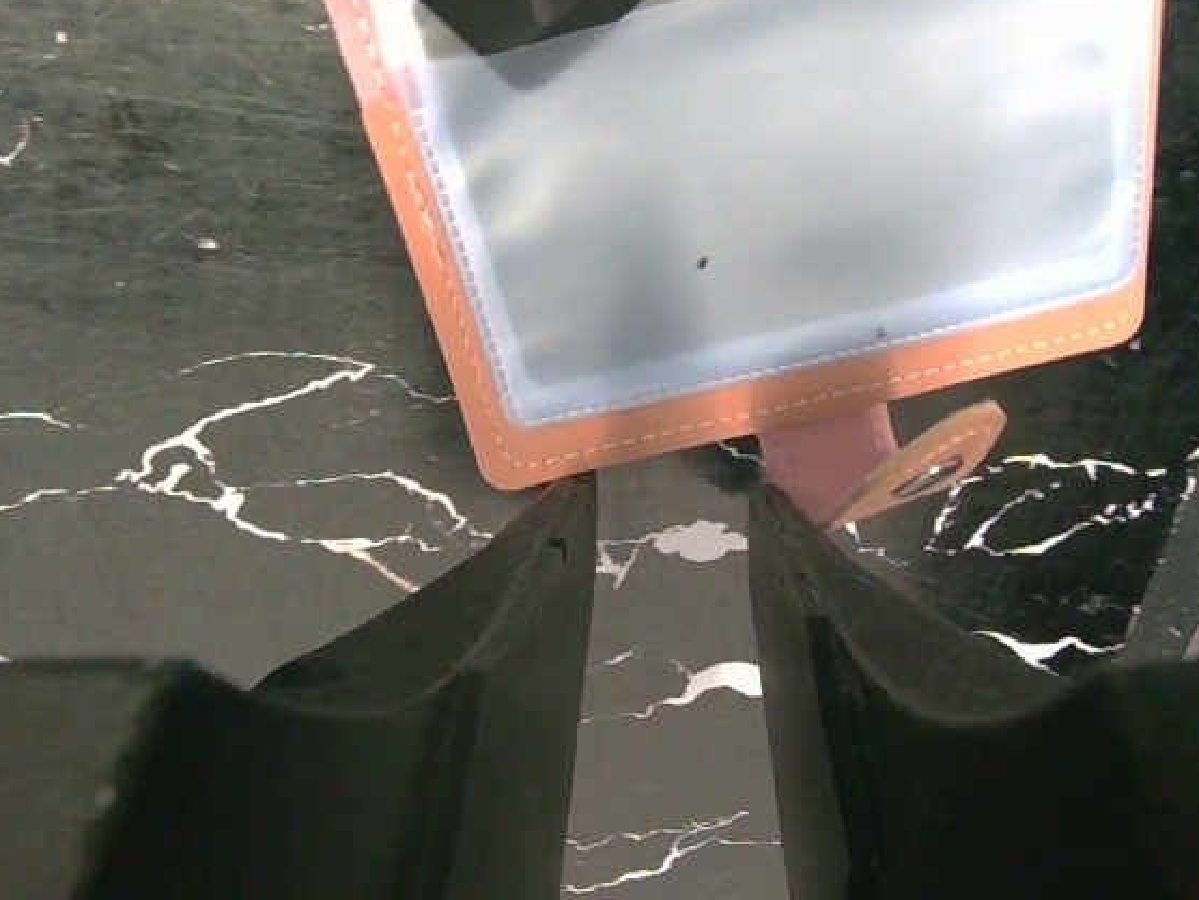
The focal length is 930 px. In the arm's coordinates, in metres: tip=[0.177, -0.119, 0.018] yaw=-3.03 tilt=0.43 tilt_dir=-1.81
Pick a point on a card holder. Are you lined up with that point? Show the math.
Card holder: pixel (769, 201)
Going straight down, the gripper lands at: (662, 490)
Offset right in the picture ≈ 0.014 m
Offset up in the picture ≈ 0.050 m
Picture right, in the arm's axes = (cos(yaw), sin(yaw)) = (cos(-3.03), sin(-3.03)) = (-0.994, -0.111)
Picture up, in the arm's axes = (-sin(yaw), cos(yaw)) = (0.111, -0.994)
Move = offset right * picture right + offset up * picture up = 0.014 * (-0.994, -0.111) + 0.050 * (0.111, -0.994) = (-0.008, -0.051) m
New position = tip + move = (0.177, -0.119) + (-0.008, -0.051) = (0.169, -0.170) m
Distance to move = sqrt((-0.008)^2 + (-0.051)^2) = 0.052 m
Lined up (within 0.02 m)? 0.052 >= 0.02, so no
